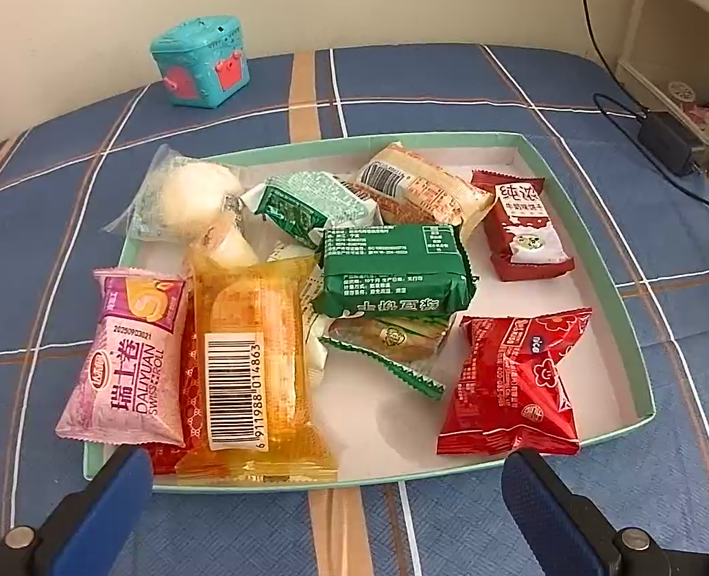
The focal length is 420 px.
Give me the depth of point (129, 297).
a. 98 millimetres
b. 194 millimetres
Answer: b
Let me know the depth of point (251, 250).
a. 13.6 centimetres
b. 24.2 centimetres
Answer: b
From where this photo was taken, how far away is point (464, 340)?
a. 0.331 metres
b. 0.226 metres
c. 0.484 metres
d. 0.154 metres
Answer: b
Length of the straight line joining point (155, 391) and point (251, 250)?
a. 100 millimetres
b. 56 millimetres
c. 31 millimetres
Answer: a
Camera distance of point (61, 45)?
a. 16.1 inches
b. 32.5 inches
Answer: a
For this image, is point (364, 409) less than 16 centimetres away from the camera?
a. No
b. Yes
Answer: a
